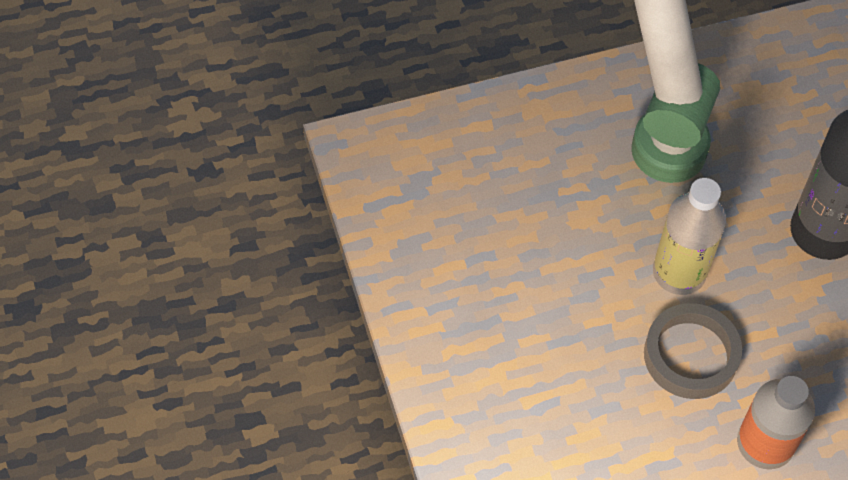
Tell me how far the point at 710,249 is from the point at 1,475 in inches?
44.76

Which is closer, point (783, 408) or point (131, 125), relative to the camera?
point (783, 408)

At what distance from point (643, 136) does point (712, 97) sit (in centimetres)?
10.1

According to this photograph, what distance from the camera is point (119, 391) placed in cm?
245.7

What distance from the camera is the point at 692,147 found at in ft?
6.186

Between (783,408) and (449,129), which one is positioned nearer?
(783,408)

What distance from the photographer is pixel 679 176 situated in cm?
188.8

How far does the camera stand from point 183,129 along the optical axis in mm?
2674

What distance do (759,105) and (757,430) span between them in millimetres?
440

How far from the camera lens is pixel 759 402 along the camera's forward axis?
1671 mm

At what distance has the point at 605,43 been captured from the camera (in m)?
2.770

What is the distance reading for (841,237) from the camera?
1.816 meters

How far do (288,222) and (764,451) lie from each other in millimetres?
1072

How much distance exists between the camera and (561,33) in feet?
9.113

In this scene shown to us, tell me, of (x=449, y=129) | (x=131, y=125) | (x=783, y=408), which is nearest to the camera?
(x=783, y=408)

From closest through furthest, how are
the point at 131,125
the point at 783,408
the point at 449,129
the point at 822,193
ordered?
the point at 783,408, the point at 822,193, the point at 449,129, the point at 131,125

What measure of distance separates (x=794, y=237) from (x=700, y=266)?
14.8 cm

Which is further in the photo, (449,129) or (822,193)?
(449,129)

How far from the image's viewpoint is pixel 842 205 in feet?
5.776

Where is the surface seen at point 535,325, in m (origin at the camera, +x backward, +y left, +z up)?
(-1.815, -0.118, -0.091)

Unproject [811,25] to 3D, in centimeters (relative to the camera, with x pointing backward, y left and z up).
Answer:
(-201.2, -45.6, 25.3)

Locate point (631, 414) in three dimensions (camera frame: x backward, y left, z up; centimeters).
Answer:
(-176.8, -21.5, -18.1)

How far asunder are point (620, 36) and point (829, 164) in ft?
3.556
